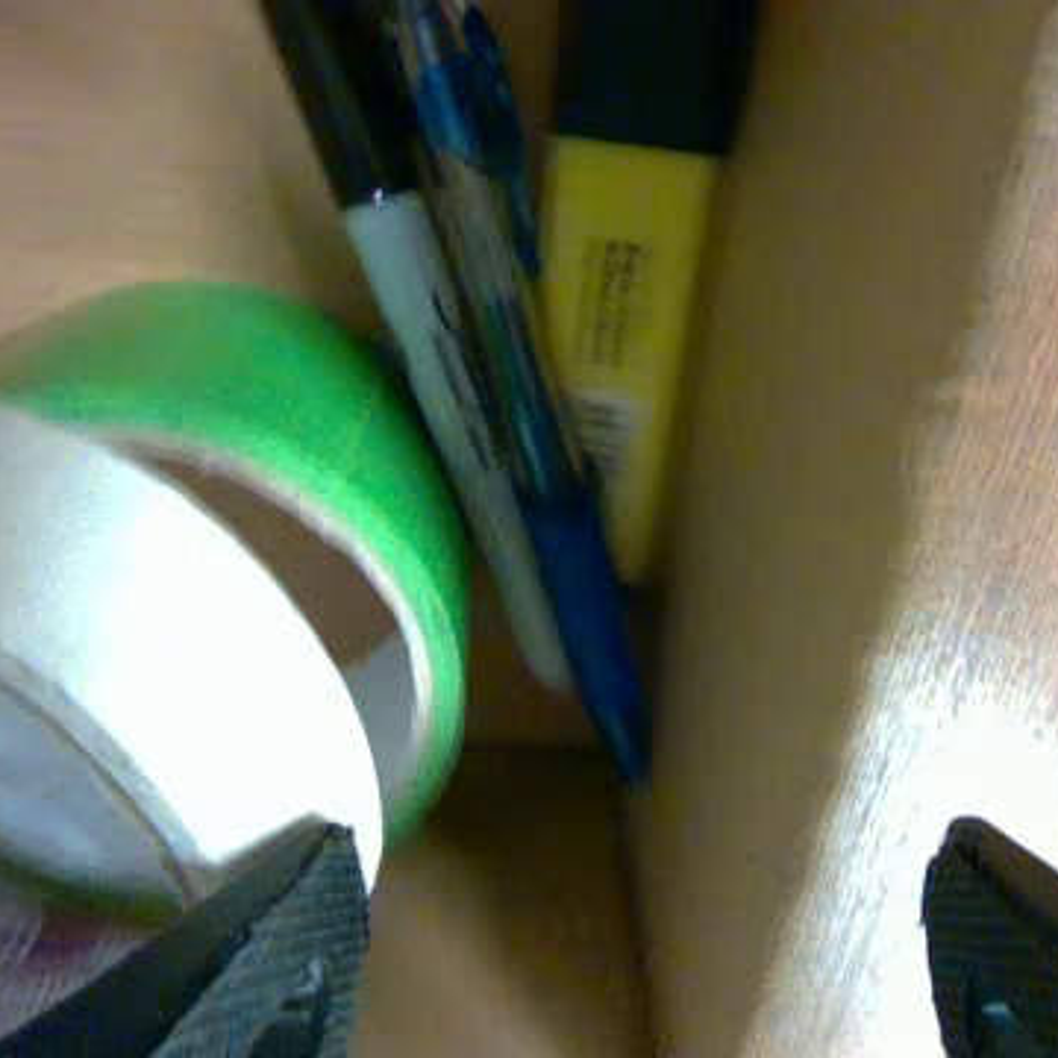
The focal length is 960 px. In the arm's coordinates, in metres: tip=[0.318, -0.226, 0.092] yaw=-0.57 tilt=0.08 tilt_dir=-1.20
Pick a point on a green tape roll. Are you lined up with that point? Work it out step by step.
Green tape roll: pixel (315, 486)
Spot straight below the gripper: (617, 467)
Offset right in the image ~ -0.040 m
Offset up in the image ~ 0.021 m
Image right, in the arm's axes = (cos(yaw), sin(yaw)) = (cos(-0.57), sin(-0.57)) = (0.842, -0.540)
Image up, in the arm's axes = (-sin(yaw), cos(yaw)) = (0.540, 0.842)
Move = offset right * image right + offset up * image up = -0.040 * (0.842, -0.540) + 0.021 * (0.540, 0.842) = (-0.022, 0.039) m
Goal = tip + move = (0.318, -0.226) + (-0.022, 0.039) = (0.296, -0.187) m
Distance to move = sqrt((-0.022)**2 + 0.039**2) = 0.045 m
Lined up (within 0.02 m)? 0.045 >= 0.02, so no
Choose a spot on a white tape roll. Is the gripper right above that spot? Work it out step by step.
White tape roll: pixel (80, 674)
Spot straight below the gripper: (617, 467)
Offset right in the image ~ -0.057 m
Offset up in the image ~ 0.015 m (as if seen from straight overhead; perspective puts the point's pixel below the landing spot)
Image right, in the arm's axes = (cos(yaw), sin(yaw)) = (cos(-0.57), sin(-0.57)) = (0.842, -0.540)
Image up, in the arm's axes = (-sin(yaw), cos(yaw)) = (0.540, 0.842)
Move = offset right * image right + offset up * image up = -0.057 * (0.842, -0.540) + 0.015 * (0.540, 0.842) = (-0.040, 0.043) m
Goal = tip + move = (0.318, -0.226) + (-0.040, 0.043) = (0.278, -0.183) m
Distance to move = sqrt((-0.040)**2 + 0.043**2) = 0.059 m
Lined up (within 0.02 m)? 0.059 >= 0.02, so no
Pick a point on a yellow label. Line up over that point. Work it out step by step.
Yellow label: pixel (630, 192)
Spot straight below the gripper: (617, 467)
Offset right in the image ~ 0.002 m
Offset up in the image ~ 0.049 m
Image right, in the arm's axes = (cos(yaw), sin(yaw)) = (cos(-0.57), sin(-0.57)) = (0.842, -0.540)
Image up, in the arm's axes = (-sin(yaw), cos(yaw)) = (0.540, 0.842)
Move = offset right * image right + offset up * image up = 0.002 * (0.842, -0.540) + 0.049 * (0.540, 0.842) = (0.028, 0.040) m
Goal = tip + move = (0.318, -0.226) + (0.028, 0.040) = (0.346, -0.186) m
Distance to move = sqrt(0.028**2 + 0.040**2) = 0.049 m
Lined up already (within 0.02 m)? 0.049 >= 0.02, so no
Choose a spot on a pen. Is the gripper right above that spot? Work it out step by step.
Pen: pixel (348, 89)
Spot straight below the gripper: (617, 467)
Offset right in the image ~ -0.040 m
Offset up in the image ~ 0.064 m
Image right, in the arm's axes = (cos(yaw), sin(yaw)) = (cos(-0.57), sin(-0.57)) = (0.842, -0.540)
Image up, in the arm's axes = (-sin(yaw), cos(yaw)) = (0.540, 0.842)
Move = offset right * image right + offset up * image up = -0.040 * (0.842, -0.540) + 0.064 * (0.540, 0.842) = (0.001, 0.075) m
Goal = tip + move = (0.318, -0.226) + (0.001, 0.075) = (0.319, -0.151) m
Distance to move = sqrt(0.001**2 + 0.075**2) = 0.075 m
Lined up (within 0.02 m)? 0.075 >= 0.02, so no
